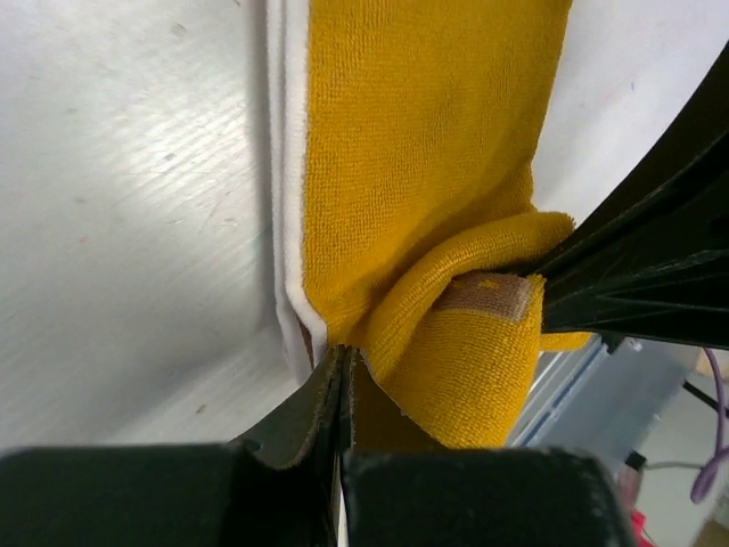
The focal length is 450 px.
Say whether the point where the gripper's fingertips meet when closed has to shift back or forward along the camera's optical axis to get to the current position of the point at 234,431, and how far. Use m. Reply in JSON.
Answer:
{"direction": "forward", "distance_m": 0.019}

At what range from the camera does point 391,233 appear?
155 millimetres

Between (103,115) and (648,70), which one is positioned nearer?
(103,115)

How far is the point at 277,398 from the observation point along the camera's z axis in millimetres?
176

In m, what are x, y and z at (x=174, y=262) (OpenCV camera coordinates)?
(-0.057, -0.004, 0.128)

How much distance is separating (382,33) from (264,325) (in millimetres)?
102

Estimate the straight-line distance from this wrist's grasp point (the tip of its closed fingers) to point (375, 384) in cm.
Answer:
4.3

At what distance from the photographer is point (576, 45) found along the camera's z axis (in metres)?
0.220

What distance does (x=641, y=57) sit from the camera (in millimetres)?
271

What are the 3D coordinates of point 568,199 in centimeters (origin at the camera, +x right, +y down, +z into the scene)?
(12.4, -4.9, 27.8)

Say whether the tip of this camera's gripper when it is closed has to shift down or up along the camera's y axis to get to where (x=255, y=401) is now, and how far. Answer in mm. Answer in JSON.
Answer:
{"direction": "down", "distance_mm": 23}

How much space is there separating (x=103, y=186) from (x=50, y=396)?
0.195ft

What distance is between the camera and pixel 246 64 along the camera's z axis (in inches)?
4.75

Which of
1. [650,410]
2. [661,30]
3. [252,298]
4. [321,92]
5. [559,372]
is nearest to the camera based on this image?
[321,92]

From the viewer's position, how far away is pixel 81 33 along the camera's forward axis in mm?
96

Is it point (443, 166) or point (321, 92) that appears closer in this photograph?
point (321, 92)

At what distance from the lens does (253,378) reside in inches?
6.45

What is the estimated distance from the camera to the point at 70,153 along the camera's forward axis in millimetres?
102

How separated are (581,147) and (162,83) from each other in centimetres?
23.6

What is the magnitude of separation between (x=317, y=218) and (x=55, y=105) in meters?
0.070

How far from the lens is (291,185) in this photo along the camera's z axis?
131 millimetres

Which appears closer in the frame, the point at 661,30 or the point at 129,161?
the point at 129,161

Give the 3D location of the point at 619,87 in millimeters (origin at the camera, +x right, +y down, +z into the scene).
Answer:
(150, -115, 266)

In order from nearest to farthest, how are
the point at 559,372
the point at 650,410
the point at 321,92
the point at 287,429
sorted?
the point at 287,429 → the point at 321,92 → the point at 559,372 → the point at 650,410

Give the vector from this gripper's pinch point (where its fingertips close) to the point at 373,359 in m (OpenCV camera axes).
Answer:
(0.009, 0.003, 0.000)

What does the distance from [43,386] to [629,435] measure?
78.6 cm
